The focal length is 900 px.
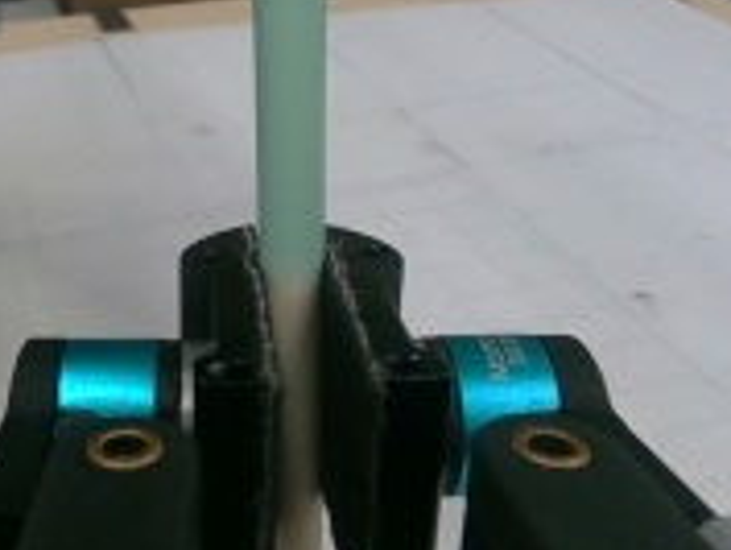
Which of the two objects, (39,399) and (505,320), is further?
(505,320)

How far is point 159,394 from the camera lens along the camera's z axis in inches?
3.19

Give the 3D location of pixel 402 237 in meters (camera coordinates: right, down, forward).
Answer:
(0.013, -0.015, 0.371)

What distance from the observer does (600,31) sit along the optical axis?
587 millimetres

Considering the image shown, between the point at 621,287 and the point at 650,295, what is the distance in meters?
0.010

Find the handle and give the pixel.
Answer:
(282, 26)

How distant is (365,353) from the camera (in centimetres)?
8.1

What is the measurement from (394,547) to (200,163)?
1.124ft

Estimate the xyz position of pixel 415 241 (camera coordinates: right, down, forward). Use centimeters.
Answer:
(1.8, -1.3, 37.1)

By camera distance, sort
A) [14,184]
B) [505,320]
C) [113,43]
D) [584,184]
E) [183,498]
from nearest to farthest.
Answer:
[183,498]
[505,320]
[14,184]
[584,184]
[113,43]

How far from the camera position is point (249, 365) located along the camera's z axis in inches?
3.12

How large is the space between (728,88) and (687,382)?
10.44 inches

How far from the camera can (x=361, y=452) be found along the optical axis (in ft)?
0.268

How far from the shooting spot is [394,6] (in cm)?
59.7

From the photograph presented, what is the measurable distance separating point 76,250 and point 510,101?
251 millimetres

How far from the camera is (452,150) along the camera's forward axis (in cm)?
43.9

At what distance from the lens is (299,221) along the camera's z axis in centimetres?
9.3

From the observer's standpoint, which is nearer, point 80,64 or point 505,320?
point 505,320
